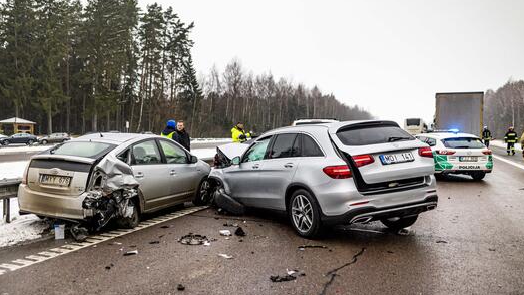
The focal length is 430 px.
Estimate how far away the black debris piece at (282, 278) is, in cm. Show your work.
Endpoints: (269, 279), (296, 277)
Physical size ≈ 30.1 cm
Apparent size = √((296 - 269)² + (279 - 277)²) = 27 px
Depth = focal length · physical size / apparent size = 430 · 30.1 / 27 = 479.4 cm
